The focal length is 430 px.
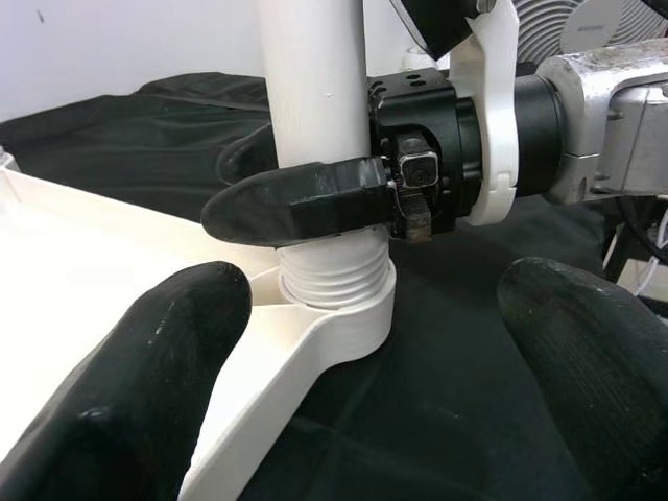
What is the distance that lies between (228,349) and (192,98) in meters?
0.58

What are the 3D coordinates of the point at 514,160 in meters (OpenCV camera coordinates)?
(0.061, -0.031, 0.148)

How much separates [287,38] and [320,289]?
0.10 meters

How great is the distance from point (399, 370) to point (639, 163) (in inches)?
5.22

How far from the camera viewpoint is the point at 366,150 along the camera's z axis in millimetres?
156

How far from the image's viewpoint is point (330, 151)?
149mm

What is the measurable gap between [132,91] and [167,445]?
0.65 meters

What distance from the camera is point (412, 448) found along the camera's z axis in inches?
6.98

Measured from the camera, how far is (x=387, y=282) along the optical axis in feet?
0.65

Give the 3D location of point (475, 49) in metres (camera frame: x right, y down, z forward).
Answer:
(0.043, -0.063, 0.134)

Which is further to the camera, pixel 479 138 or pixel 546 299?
pixel 479 138

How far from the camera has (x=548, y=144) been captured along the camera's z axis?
15.8 centimetres

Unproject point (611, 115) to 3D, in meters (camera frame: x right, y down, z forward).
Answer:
(0.098, -0.048, 0.151)

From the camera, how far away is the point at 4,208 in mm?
286

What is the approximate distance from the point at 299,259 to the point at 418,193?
55 millimetres

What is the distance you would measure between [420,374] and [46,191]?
0.834ft

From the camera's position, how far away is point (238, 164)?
182mm

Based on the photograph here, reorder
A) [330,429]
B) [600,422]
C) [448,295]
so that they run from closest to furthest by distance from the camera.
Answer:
[600,422]
[330,429]
[448,295]

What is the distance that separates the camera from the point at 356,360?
0.705 ft

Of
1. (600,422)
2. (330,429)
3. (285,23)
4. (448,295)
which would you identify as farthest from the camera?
(448,295)

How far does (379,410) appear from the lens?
19.2 centimetres

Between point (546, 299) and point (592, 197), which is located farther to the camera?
point (592, 197)
